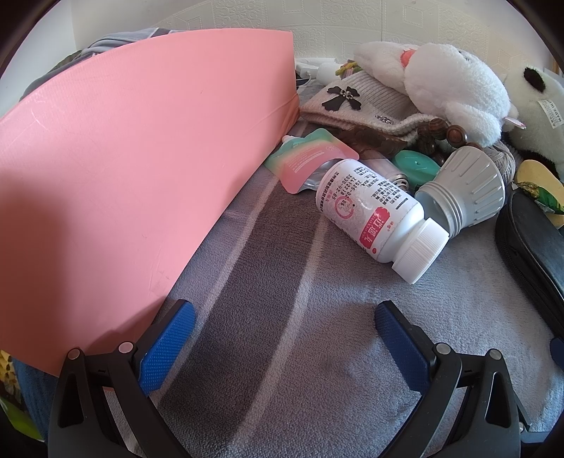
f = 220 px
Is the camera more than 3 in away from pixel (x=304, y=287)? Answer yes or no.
yes

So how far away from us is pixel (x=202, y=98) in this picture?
10 cm.

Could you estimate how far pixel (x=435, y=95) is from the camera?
I'd estimate 13 cm.

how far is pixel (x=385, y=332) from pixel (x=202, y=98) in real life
Best guess: 16 cm.

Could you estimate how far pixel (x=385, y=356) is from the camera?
9 cm, roughly.

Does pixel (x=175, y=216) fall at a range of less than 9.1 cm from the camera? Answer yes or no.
no

